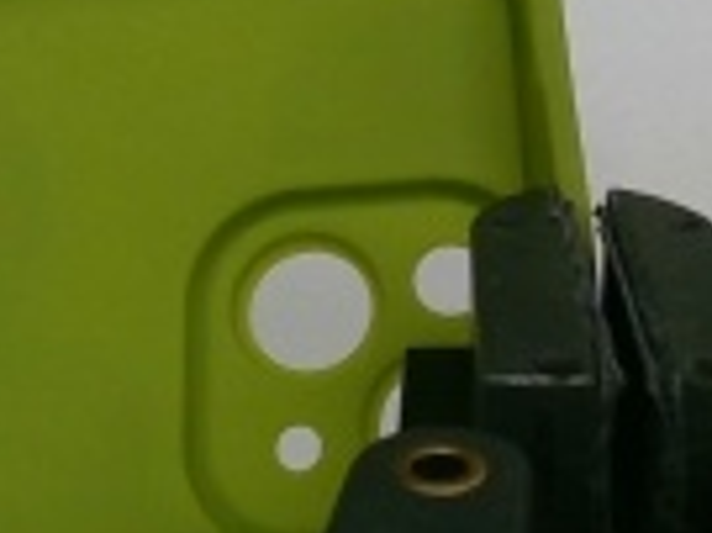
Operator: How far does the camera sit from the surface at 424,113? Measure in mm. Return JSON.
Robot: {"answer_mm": 106}
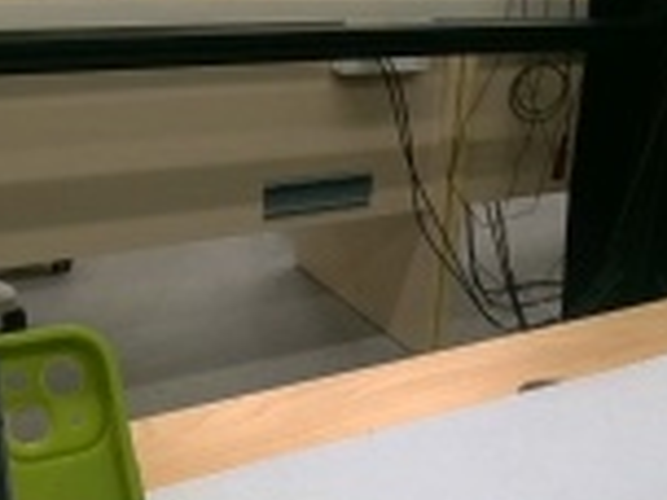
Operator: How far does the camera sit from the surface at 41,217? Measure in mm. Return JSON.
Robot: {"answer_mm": 1481}
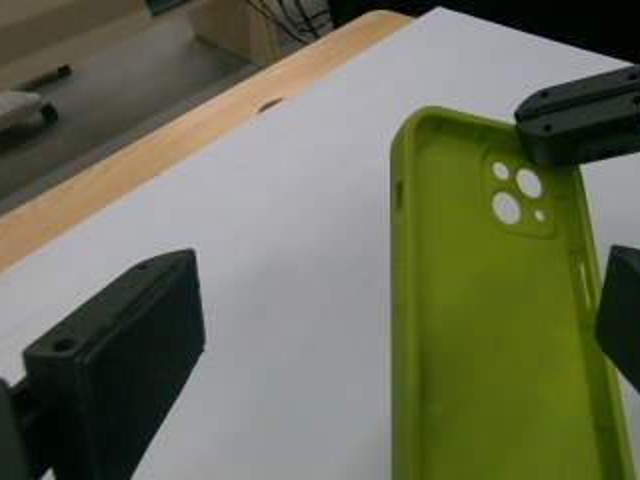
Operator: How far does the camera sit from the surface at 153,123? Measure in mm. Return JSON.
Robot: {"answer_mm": 1587}
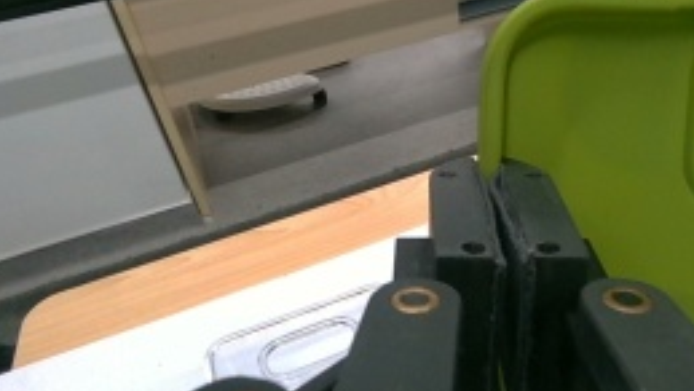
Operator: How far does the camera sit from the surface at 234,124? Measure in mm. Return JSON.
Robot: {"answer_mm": 2044}
